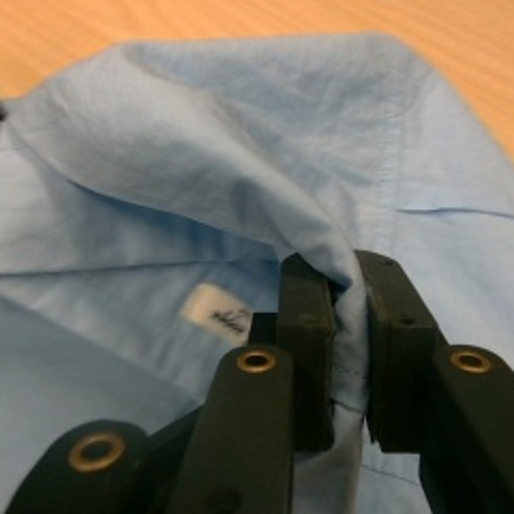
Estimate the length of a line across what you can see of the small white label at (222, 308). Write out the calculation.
Real span ≈ 1.4 cm
Endpoints: (210, 330), (230, 294)
Span in the image = sqrt((230 - 210)^2 + (330 - 294)^2) = 41 px
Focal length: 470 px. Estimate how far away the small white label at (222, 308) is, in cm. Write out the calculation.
Depth = focal length * real span / span in the image = 470 * 1.4 / 41 = 16.0 cm
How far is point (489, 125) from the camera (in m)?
0.218
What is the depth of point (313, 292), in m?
0.087
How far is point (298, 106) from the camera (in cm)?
19.6
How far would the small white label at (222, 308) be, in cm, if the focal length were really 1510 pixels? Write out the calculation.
Depth = focal length * real span / span in the image = 1510 * 1.4 / 41 = 51.6 cm
